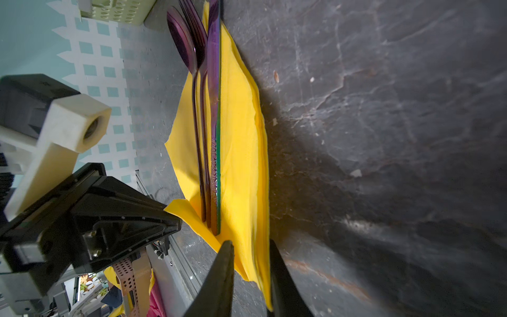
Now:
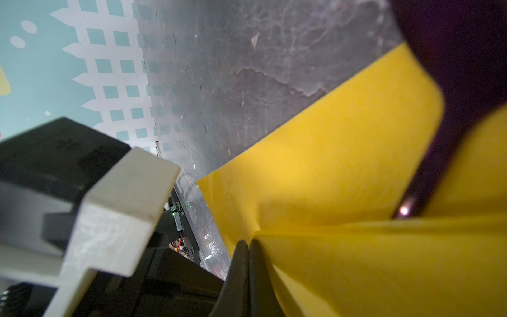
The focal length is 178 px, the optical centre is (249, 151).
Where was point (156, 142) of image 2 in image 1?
[136, 170]
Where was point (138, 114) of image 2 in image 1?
[122, 147]
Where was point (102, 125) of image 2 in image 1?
[91, 153]
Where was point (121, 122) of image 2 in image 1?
[107, 154]
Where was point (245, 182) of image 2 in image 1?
[177, 132]
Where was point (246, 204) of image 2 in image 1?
[178, 143]
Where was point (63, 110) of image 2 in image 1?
hidden
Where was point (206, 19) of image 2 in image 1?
[160, 71]
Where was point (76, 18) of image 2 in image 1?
[81, 80]
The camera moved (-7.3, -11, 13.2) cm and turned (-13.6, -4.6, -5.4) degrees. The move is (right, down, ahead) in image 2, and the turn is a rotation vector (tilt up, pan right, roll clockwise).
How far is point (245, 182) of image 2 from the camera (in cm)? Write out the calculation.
Same point in image 1: (177, 132)
Lens distortion: small
Without the rotation = (177, 132) rotated by (13.6, 4.6, 5.4) degrees = (194, 82)
Disparity in y = 82 - 182 = -100 px
Pixels from centre = 82 - 151 = -69 px
Depth = (focal length × move down - pixels from centre × move ahead) / disparity = (178 × (-11) - (-69) × 13.2) / (-100) = (-1958 - (-910.8)) / (-100) = -1047.2 / (-100) = 10.5 cm
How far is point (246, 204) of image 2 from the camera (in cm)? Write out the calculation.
Same point in image 1: (178, 143)
Lens distortion: small
Without the rotation = (178, 143) rotated by (13.6, 4.6, 5.4) degrees = (195, 94)
Disparity in y = 94 - 204 = -110 px
Pixels from centre = 94 - 151 = -57 px
Depth = (focal length × move down - pixels from centre × move ahead) / disparity = (178 × (-11) - (-57) × 13.2) / (-110) = (-1958 - (-752.4)) / (-110) = -1205.6 / (-110) = 11.0 cm
